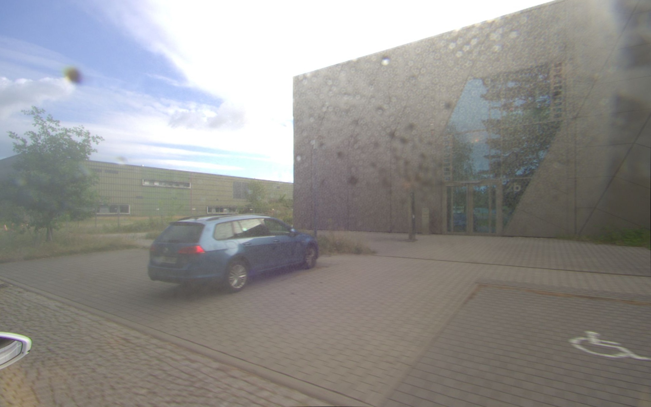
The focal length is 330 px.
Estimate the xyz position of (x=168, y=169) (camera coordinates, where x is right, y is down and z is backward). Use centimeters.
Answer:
(-3385, -841, -7158)

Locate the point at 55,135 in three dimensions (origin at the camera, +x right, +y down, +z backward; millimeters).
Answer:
(-11308, -2986, -13897)

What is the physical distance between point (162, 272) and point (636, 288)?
8967mm

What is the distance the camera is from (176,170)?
7294 centimetres

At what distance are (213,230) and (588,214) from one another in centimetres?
1490

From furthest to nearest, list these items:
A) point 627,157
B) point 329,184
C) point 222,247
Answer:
point 329,184
point 627,157
point 222,247

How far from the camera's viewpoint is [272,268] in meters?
7.46

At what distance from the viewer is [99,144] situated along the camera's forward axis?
46.1 ft

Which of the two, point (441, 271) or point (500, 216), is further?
point (500, 216)

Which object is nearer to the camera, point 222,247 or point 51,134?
point 222,247

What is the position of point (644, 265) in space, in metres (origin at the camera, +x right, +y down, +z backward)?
(8.02, 1.34, -8.39)

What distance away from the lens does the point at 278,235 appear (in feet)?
25.8

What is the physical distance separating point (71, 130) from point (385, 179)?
49.1 ft

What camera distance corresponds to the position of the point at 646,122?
12.8m

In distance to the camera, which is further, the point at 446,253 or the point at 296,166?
the point at 296,166

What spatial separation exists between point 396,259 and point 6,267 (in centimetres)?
1172

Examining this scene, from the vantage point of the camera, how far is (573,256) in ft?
32.5

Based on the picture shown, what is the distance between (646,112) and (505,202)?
5.79 metres

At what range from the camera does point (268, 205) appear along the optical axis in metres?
73.0

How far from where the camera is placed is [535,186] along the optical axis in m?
14.7

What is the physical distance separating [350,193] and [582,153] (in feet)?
36.5

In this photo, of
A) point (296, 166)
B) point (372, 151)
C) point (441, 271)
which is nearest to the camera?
point (441, 271)

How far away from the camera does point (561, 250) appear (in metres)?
11.0
